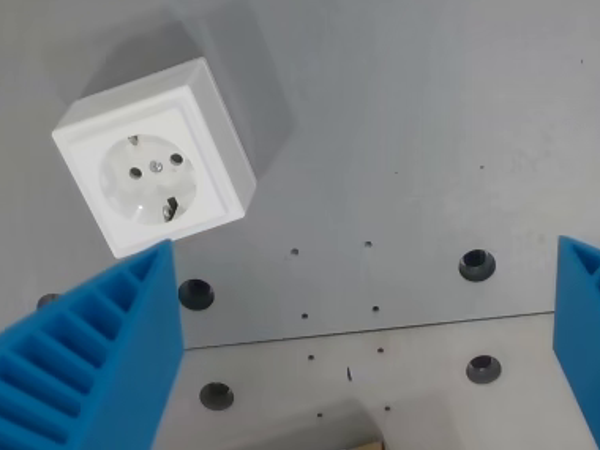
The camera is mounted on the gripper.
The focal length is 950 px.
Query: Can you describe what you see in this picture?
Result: A square white power socket sits on a grey surface dotted with round holes, with two blue gripper fingers at the left and right edges and a small piece of a brownish object at the bottom.
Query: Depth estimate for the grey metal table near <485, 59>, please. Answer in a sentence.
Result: Relative to the camera, the grey metal table near <485, 59> sits at a depth of 42.2 centimeters.
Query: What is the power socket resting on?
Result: The power socket is resting on a flat grey surface with holes in it.
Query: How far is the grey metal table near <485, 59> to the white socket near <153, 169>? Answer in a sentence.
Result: The straight-line distance between the grey metal table near <485, 59> and the white socket near <153, 169> is 15.3 centimeters.
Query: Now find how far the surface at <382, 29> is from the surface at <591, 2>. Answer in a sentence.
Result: Taking depth into account, the surface at <591, 2> and the surface at <382, 29> are 9.0 centimeters apart.
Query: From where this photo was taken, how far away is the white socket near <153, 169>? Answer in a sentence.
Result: Relative to the camera, the white socket near <153, 169> sits at a depth of 41.7 centimeters.
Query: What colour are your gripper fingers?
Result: Your gripper fingers are blue.
